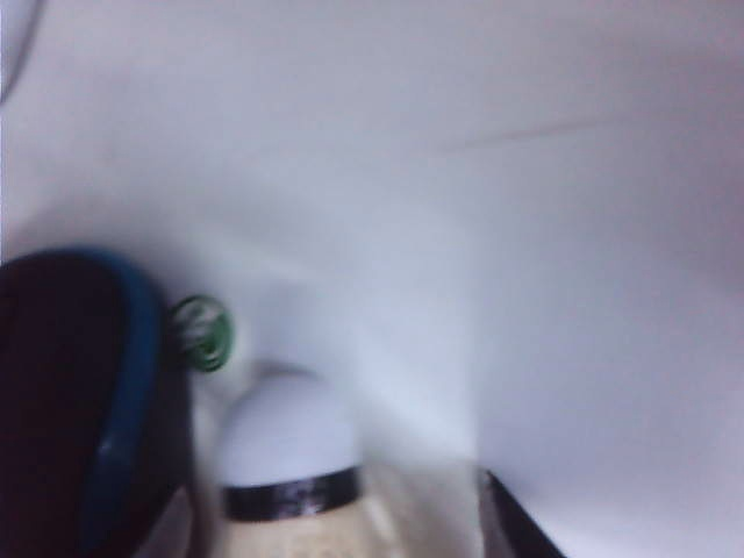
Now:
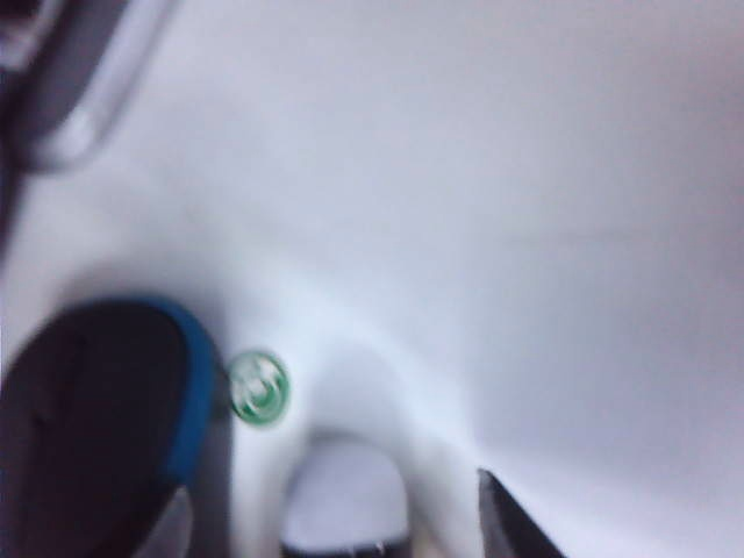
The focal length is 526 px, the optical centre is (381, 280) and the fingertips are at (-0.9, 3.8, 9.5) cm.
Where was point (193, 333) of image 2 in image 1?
[133, 283]
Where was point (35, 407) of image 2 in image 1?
out of view
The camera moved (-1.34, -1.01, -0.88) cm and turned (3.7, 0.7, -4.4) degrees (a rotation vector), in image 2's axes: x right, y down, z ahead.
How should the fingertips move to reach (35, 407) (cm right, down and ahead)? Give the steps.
Same point in image 1: out of view, so can't triangulate
Depth: about 11.2 cm
Right of the camera = (x - centre x) * depth / focal length = (35 - 381) * 11.2 / 526 = -7.4 cm
Down from the camera = (y - centre y) * depth / focal length = (407 - 280) * 11.2 / 526 = 2.7 cm
From the fingertips = (right, down, depth) - fingertips = (-7.4, 2.7, 11.2) - (-0.9, 3.8, 9.5) = (-6.5, -1.1, 1.7) cm
Between the fingers? no
